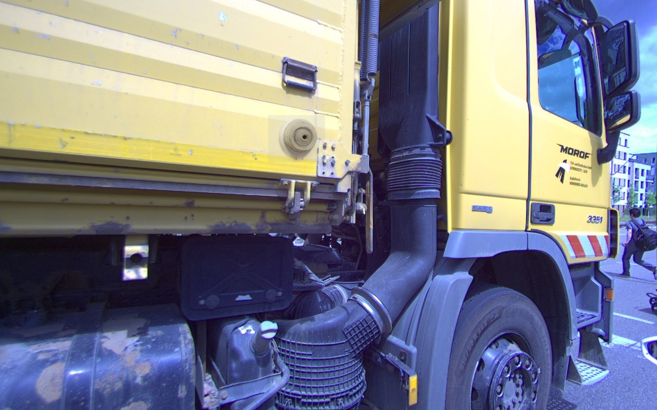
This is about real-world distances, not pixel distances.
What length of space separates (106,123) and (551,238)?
7.60 ft

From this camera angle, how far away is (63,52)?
1.05 meters

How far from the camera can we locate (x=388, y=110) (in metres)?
1.79

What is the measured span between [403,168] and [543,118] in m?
1.00

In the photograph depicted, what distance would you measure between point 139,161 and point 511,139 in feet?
5.31

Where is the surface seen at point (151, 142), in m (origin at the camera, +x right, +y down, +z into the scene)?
(-0.65, -0.23, 1.22)

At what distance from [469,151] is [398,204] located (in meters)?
0.41

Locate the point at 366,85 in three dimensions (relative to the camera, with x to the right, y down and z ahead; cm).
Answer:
(13, -43, 124)

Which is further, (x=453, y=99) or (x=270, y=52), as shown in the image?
(x=453, y=99)

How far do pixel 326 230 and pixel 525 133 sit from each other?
162 cm

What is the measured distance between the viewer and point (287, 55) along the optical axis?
1084 mm

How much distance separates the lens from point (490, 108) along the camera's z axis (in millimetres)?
1577

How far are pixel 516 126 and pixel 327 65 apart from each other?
43.8 inches

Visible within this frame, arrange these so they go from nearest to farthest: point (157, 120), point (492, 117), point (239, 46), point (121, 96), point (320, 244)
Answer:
point (239, 46) < point (121, 96) < point (157, 120) < point (492, 117) < point (320, 244)

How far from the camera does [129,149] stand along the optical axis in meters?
1.17

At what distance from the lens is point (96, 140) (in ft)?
3.63

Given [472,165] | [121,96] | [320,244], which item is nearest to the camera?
[121,96]

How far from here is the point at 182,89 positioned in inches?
50.5

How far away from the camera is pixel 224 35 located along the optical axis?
3.34 feet

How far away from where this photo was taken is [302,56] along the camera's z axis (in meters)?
1.13

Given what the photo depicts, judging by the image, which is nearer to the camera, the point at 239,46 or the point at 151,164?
the point at 239,46

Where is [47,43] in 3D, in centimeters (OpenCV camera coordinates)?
(-86, -48, 102)

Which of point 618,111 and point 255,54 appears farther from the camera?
point 618,111
